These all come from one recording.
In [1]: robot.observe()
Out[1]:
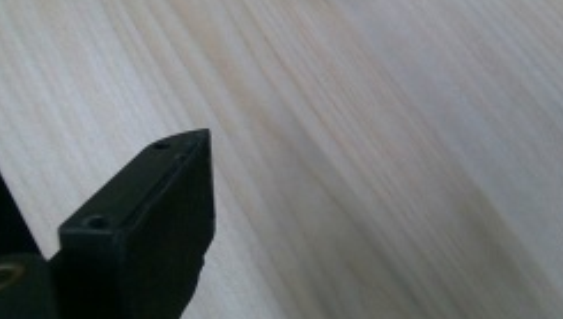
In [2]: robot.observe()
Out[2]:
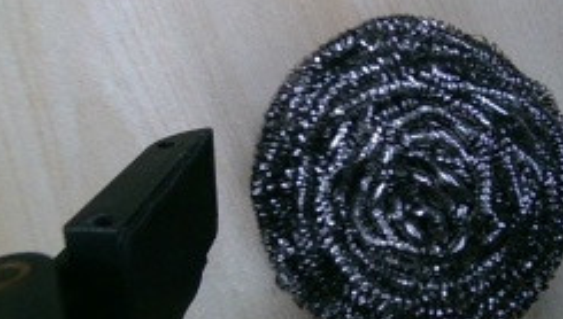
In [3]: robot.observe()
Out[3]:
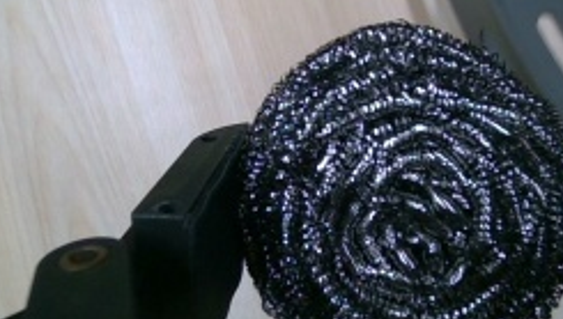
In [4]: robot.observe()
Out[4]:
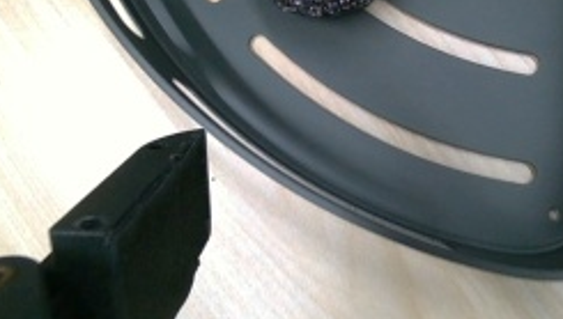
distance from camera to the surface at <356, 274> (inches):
7.4
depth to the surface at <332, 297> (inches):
7.5
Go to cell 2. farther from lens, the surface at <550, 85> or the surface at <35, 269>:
surface at <550, 85>
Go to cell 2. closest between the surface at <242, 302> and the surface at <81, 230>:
surface at <81, 230>
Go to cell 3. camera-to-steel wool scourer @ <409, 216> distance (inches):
2.8
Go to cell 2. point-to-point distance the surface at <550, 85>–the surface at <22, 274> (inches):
4.3
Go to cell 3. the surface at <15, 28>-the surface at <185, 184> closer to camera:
surface at <185, 184>
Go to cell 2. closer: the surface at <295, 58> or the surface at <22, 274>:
surface at <22, 274>
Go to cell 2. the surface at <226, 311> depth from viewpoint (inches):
5.0
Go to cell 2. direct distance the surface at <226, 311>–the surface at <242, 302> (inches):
0.2
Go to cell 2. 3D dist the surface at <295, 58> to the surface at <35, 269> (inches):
2.9
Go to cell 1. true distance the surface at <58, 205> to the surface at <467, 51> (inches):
4.8
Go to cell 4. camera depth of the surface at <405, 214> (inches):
7.2
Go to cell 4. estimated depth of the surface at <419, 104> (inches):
7.2
